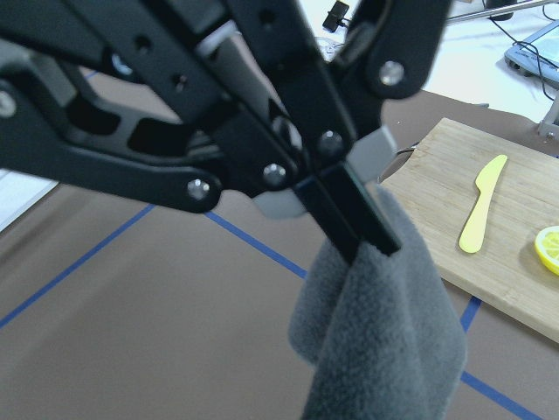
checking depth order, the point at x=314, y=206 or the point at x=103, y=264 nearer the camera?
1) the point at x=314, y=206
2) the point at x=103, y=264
1
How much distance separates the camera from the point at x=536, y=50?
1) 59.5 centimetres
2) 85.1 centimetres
2
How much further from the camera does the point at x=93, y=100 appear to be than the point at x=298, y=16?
2.2 centimetres
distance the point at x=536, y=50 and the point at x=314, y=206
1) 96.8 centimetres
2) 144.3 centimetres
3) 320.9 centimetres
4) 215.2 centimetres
1
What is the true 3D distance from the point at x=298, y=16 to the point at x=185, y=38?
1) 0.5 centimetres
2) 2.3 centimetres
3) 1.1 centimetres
2
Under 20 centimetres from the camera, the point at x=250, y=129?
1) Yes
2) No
1
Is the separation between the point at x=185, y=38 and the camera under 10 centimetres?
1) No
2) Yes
2
